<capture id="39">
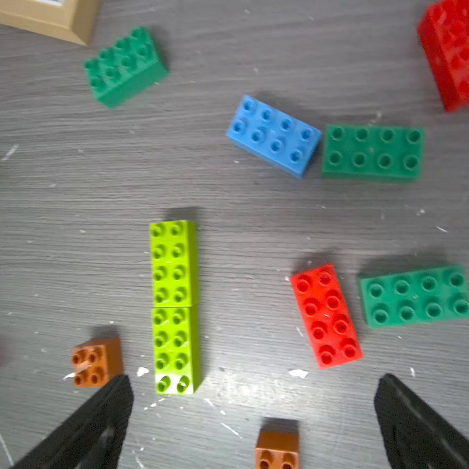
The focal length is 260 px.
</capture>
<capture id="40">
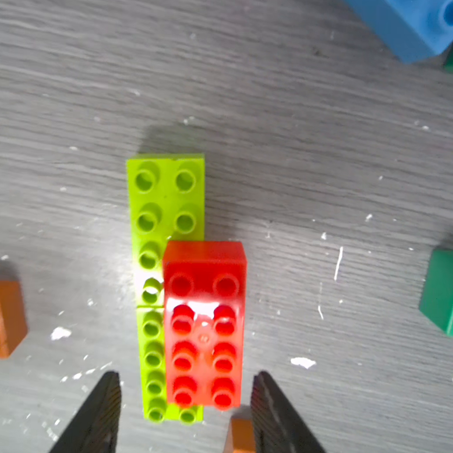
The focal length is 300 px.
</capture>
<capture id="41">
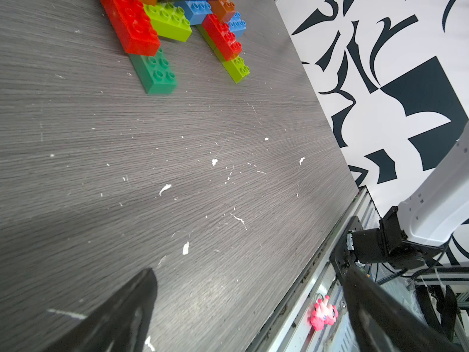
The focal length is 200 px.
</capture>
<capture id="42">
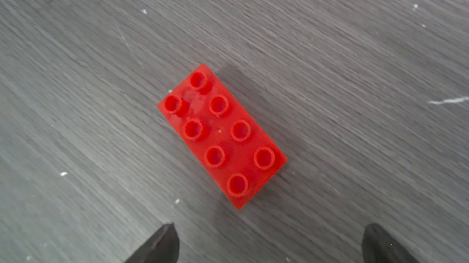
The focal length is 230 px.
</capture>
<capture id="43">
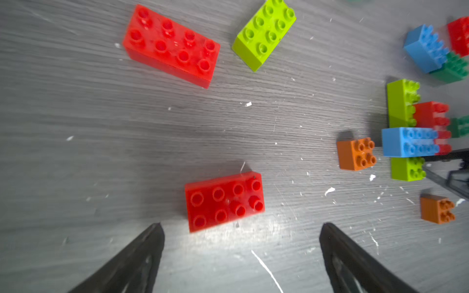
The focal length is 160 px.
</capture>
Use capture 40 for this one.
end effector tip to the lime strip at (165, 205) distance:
6.3 cm
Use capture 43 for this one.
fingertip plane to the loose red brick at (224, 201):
3.1 cm
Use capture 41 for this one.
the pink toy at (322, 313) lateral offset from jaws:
right: 11.1 cm
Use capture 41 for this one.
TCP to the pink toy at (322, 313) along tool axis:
10.4 cm
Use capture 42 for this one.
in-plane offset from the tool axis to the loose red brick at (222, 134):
left: 2.0 cm / up: 3.2 cm
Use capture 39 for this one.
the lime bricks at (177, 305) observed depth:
20.4 cm
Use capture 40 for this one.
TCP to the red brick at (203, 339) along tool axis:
2.3 cm
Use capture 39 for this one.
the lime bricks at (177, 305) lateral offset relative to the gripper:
left: 6.4 cm
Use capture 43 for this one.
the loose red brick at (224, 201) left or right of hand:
left
